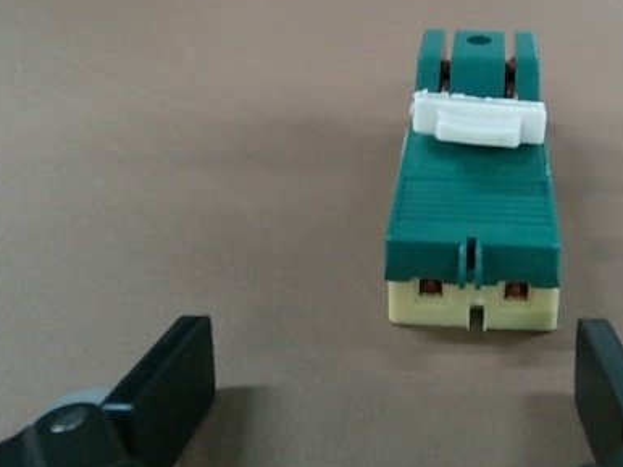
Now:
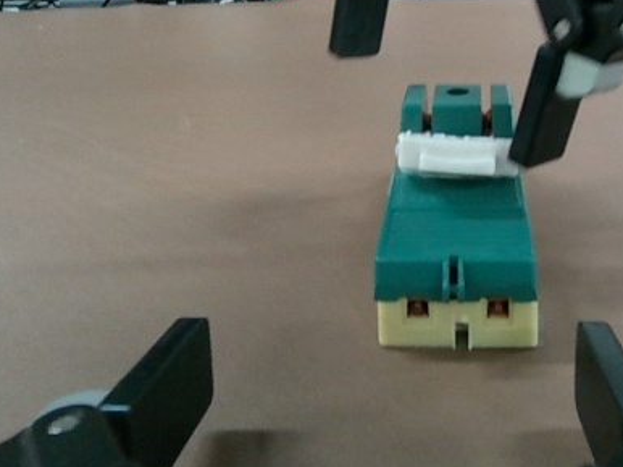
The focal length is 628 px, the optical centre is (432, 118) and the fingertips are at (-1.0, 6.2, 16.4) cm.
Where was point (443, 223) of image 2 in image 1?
[460, 196]
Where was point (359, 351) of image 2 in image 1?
[367, 325]
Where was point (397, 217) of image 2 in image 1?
[411, 187]
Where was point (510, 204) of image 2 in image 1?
[534, 175]
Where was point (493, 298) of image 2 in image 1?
[511, 281]
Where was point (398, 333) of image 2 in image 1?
[409, 311]
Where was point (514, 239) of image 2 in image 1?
[536, 219]
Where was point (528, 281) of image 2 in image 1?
[551, 268]
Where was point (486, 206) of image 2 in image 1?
[507, 176]
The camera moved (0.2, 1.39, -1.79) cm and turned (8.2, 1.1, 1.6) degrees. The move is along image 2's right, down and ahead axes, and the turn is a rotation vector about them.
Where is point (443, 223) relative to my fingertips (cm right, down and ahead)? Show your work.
Same point in image 1: (460, 196)
Lens distortion: small
Without the rotation = (460, 196) rotated by (-8.2, -1.1, -1.6) degrees = (452, 289)
Disparity in y = 289 - 223 = 66 px
Pixels from centre = 289 - 118 = 171 px
Depth = (focal length * move down - pixels from centre * move ahead) / disparity = (628 * 1.39 - 171 * (-1.79)) / 66 = (872.92 - (-306.09)) / 66 = 1179.01 / 66 = 17.9 cm
Right of the camera = (x - centre x) * depth / focal length = (443 - 432) * 17.9 / 628 = 0.3 cm
Down from the camera = (y - centre y) * depth / focal length = (223 - 118) * 17.9 / 628 = 3.0 cm
Offset = (right, down, depth) - fingertips = (0.3, 3.0, 17.9) - (-1.0, 6.2, 16.4) = (1.3, -3.2, 1.5) cm
Between the fingers? no
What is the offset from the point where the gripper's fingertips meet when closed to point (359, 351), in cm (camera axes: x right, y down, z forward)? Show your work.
Same point in image 1: (367, 325)
Lens distortion: small
Without the rotation = (367, 325) rotated by (-8.2, -1.1, -1.6) degrees = (358, 433)
Disparity in y = 433 - 351 = 82 px
Pixels from centre = 433 - 118 = 315 px
Depth = (focal length * move down - pixels from centre * move ahead) / disparity = (628 * 1.39 - 315 * (-1.79)) / 82 = (872.92 - (-563.85)) / 82 = 1436.77 / 82 = 17.5 cm
Right of the camera = (x - centre x) * depth / focal length = (359 - 432) * 17.5 / 628 = -2.0 cm
Down from the camera = (y - centre y) * depth / focal length = (351 - 118) * 17.5 / 628 = 6.5 cm
Offset = (right, down, depth) - fingertips = (-2.0, 6.5, 17.5) - (-1.0, 6.2, 16.4) = (-1.0, 0.3, 1.1) cm
Between the fingers? maybe
